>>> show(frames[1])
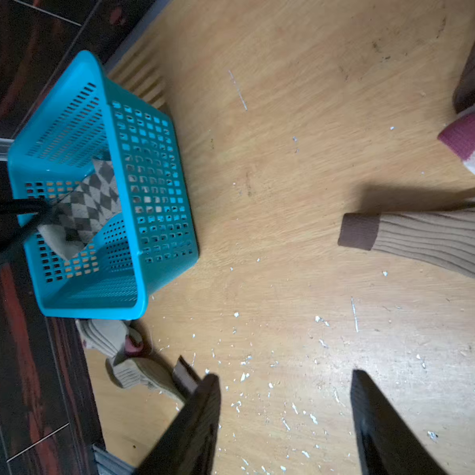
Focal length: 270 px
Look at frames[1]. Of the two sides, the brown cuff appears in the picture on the right.
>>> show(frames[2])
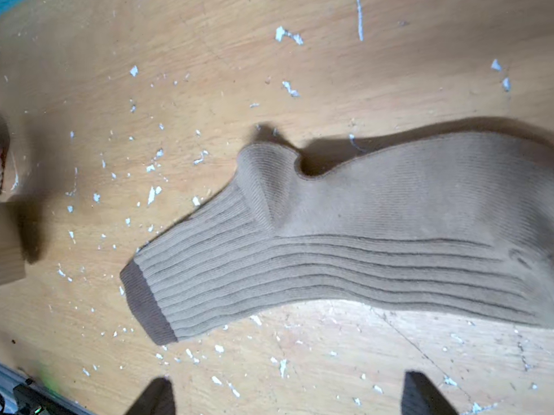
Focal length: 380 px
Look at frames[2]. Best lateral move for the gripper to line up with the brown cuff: left.
